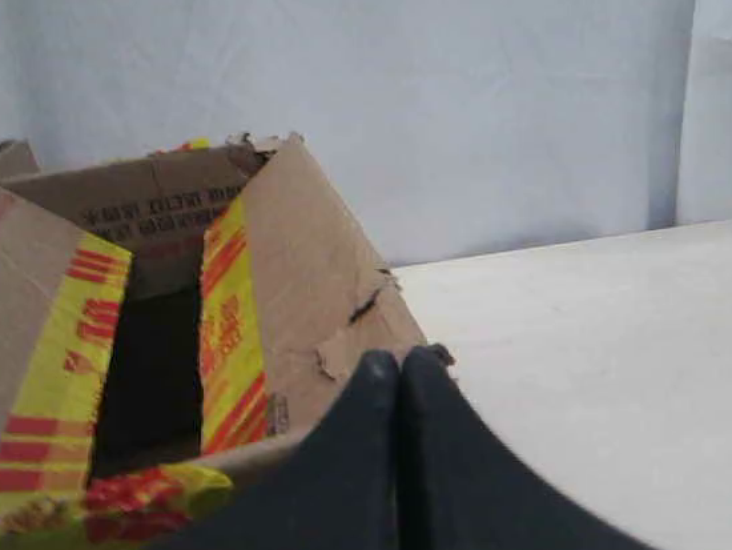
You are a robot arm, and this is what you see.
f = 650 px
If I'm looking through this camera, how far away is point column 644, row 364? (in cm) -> 48.1 cm.
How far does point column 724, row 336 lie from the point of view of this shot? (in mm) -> 497 mm.
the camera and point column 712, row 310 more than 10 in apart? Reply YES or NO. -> YES.
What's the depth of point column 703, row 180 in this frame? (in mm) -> 671 mm.
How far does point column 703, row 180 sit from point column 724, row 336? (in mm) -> 239 mm.
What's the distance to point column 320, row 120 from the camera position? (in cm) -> 64.1 cm.
